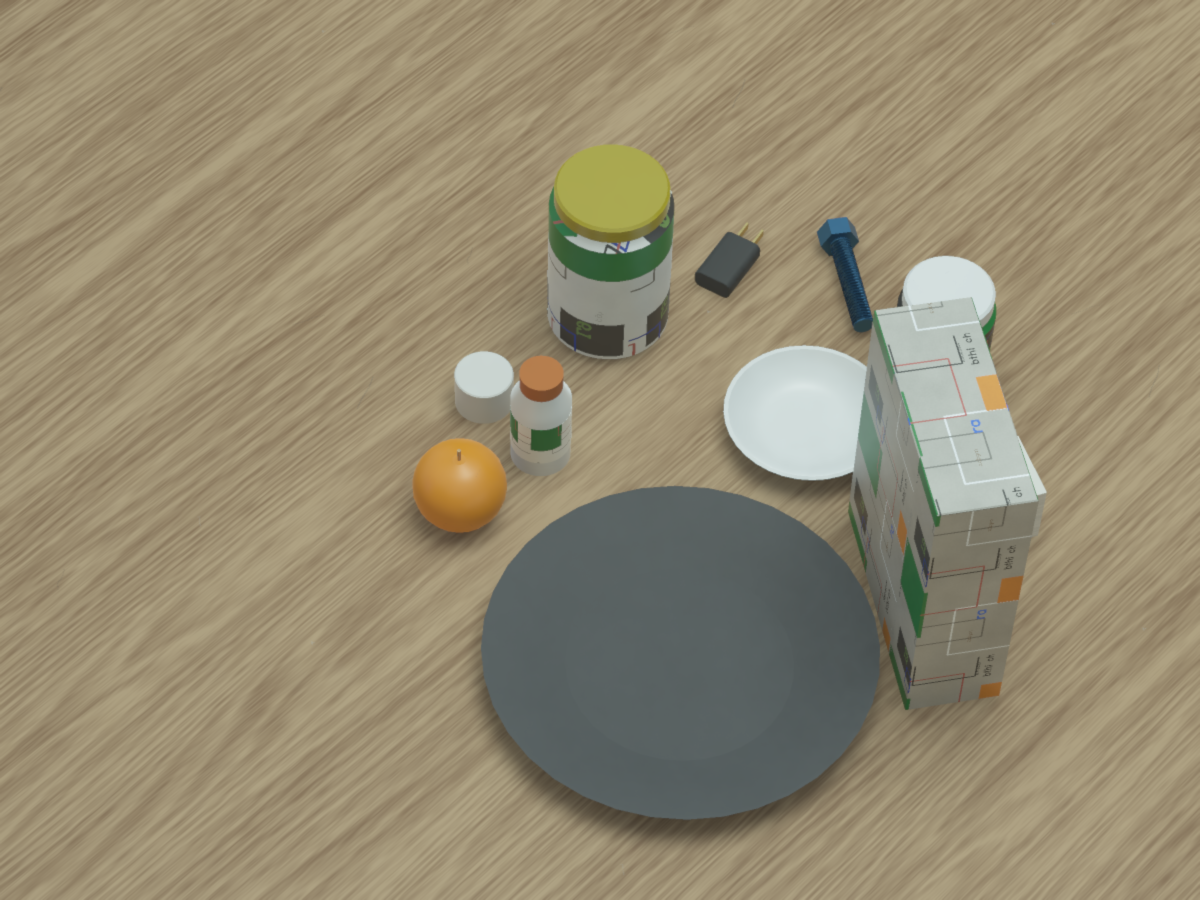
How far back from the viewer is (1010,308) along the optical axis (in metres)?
2.563

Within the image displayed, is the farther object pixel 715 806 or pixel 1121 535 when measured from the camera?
pixel 1121 535

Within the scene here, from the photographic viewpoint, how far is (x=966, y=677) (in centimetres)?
233.7

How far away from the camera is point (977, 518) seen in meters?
2.189

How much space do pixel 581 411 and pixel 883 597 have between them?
0.270 metres

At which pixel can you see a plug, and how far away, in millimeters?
(728, 263), 2563 millimeters

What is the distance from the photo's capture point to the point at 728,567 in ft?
7.921

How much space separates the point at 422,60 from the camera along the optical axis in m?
2.697

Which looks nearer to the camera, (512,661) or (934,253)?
(512,661)

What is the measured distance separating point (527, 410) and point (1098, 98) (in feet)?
1.839

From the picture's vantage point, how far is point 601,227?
2415 mm

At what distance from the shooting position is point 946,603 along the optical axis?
2260mm

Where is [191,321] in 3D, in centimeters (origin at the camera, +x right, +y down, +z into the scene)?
(-29.2, -9.2, 254.1)

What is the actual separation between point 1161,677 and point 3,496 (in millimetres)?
798

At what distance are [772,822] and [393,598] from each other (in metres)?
0.305

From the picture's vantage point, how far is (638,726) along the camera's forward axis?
2.339 metres

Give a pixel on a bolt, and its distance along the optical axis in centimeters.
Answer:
(845,262), 256.1 centimeters

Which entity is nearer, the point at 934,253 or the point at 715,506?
the point at 715,506

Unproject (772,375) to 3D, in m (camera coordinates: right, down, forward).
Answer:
(0.122, -0.053, 2.508)
